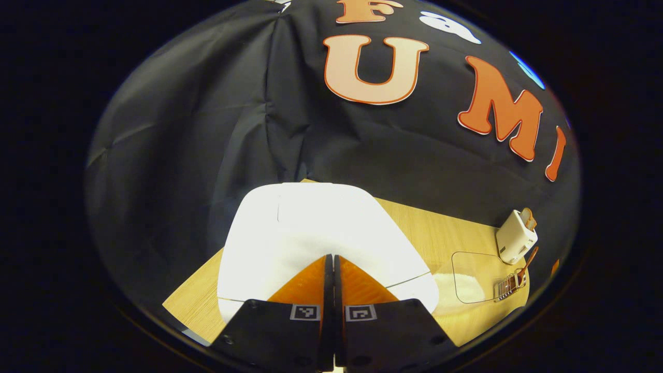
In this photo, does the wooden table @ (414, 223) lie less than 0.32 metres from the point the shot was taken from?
nope

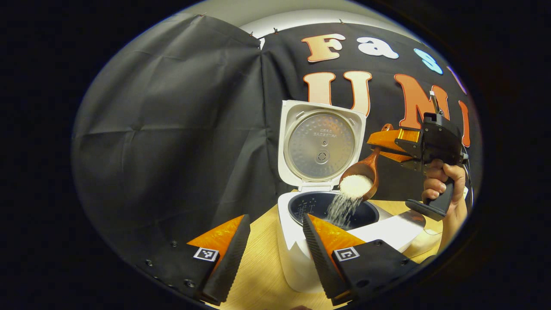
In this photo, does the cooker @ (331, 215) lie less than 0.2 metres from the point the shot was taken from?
nope

